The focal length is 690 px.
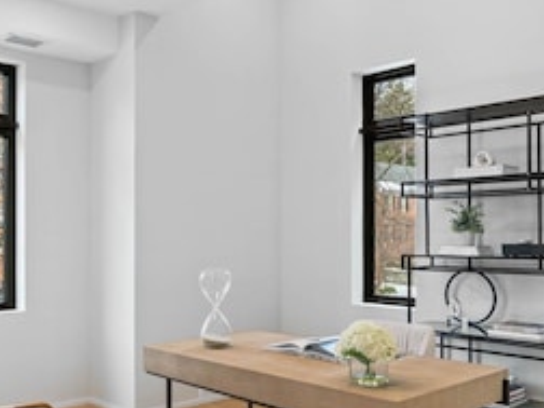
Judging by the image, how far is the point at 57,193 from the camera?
515 cm

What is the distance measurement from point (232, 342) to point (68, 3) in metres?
2.75

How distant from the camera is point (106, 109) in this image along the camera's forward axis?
5.21 m

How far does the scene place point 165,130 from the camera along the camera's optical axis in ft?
16.9

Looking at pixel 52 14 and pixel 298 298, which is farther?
pixel 298 298

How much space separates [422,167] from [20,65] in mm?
2986

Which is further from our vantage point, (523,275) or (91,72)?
(91,72)

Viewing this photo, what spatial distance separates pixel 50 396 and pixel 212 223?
176cm

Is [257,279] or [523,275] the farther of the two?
[257,279]

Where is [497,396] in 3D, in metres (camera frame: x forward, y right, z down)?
(2.77, 0.90, 0.77)

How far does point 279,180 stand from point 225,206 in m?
0.63

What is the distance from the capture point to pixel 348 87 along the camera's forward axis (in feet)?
17.7

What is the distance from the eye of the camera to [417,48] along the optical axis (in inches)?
194

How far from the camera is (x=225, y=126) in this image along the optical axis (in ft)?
18.2

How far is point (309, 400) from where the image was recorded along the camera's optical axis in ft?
8.60

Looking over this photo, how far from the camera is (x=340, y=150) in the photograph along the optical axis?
545cm

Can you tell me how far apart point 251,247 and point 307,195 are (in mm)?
626

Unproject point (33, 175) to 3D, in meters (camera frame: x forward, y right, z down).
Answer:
(5.02, -1.73, -0.20)

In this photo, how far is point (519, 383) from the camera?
4283 millimetres

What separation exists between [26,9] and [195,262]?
7.02 feet

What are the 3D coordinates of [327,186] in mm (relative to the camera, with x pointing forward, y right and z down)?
(5530, 436, -134)
